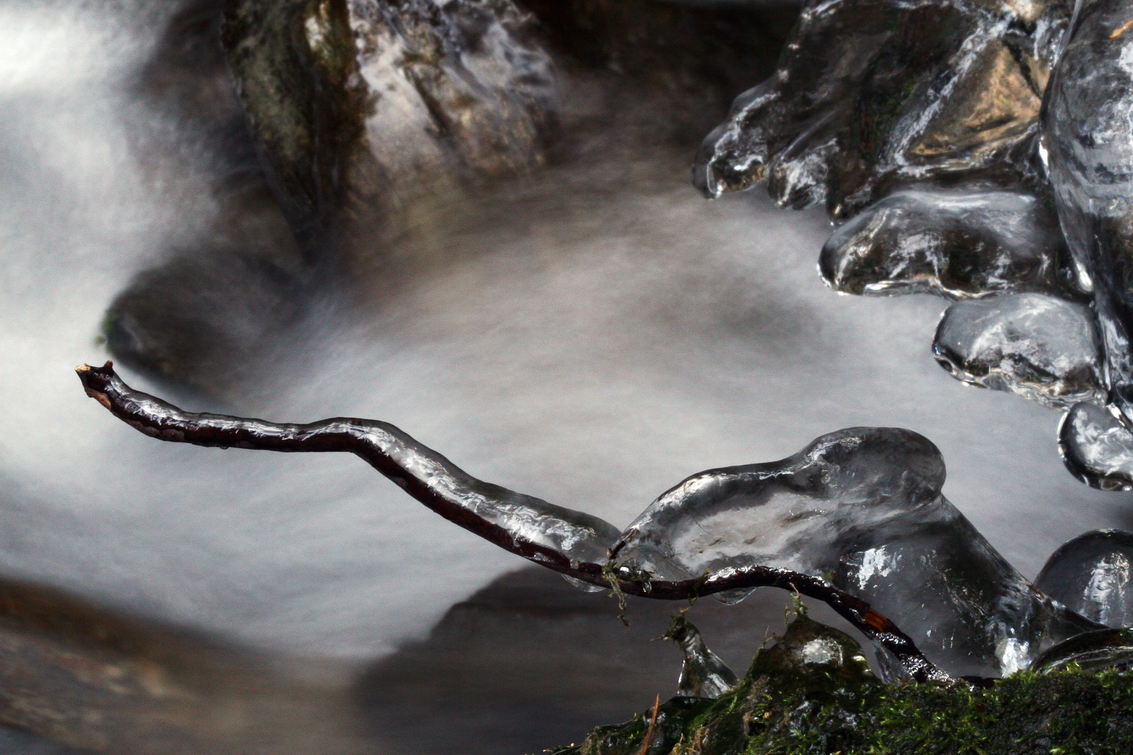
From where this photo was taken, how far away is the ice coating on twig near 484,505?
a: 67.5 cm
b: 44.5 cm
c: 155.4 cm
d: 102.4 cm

b

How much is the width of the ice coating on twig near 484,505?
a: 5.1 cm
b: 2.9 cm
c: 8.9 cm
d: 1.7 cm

d

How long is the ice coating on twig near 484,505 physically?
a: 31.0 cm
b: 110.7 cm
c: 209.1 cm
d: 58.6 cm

a

